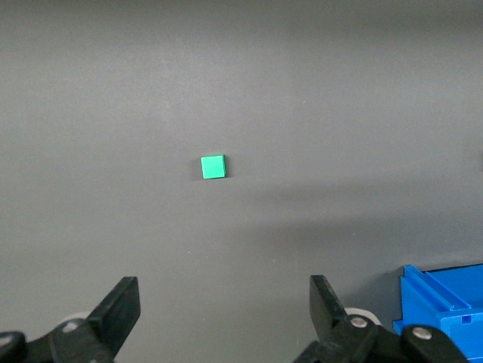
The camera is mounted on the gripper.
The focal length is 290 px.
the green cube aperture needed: 39 millimetres.
